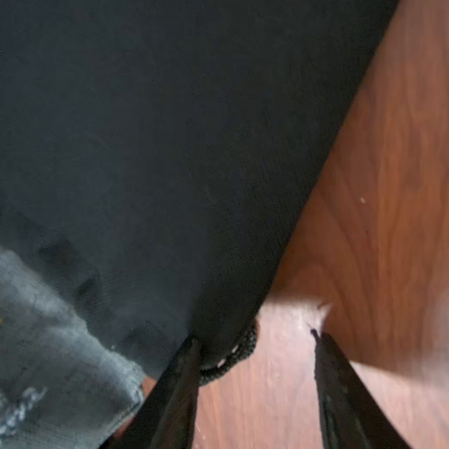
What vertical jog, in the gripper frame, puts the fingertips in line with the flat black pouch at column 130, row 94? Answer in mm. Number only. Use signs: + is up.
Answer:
73
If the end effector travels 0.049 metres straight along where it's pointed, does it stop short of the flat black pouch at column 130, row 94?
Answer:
No
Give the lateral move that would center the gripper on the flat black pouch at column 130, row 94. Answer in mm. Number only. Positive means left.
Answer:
43
